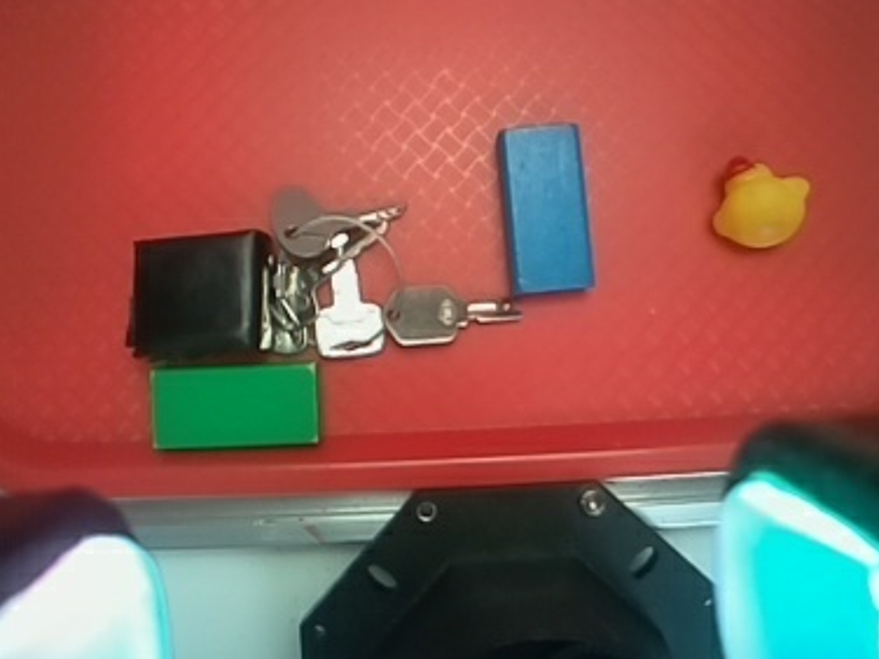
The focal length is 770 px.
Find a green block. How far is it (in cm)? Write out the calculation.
Pixel: (232, 405)
Edge pixels: (153, 411), (319, 403)
Size in the image = sqrt((319 - 153)**2 + (411 - 403)**2) = 166 px
True size ~ 6.1 cm
Depth = focal length * true size / size in the image = 770 * 6.1 / 166 = 28.3 cm
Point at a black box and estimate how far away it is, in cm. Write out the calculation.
Pixel: (202, 290)
Edge pixels: (131, 301), (264, 292)
Size in the image = sqrt((264 - 131)**2 + (301 - 292)**2) = 133 px
True size ~ 5.0 cm
Depth = focal length * true size / size in the image = 770 * 5.0 / 133 = 28.9 cm
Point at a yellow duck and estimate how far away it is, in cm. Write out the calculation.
Pixel: (765, 202)
Edge pixels: (720, 195), (802, 222)
Size in the image = sqrt((802 - 720)**2 + (222 - 195)**2) = 86 px
True size ~ 3.1 cm
Depth = focal length * true size / size in the image = 770 * 3.1 / 86 = 27.8 cm
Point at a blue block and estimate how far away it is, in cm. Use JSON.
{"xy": [545, 206], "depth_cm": 28.5}
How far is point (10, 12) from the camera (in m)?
0.30
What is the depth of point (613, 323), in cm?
29.6
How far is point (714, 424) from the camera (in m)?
0.29
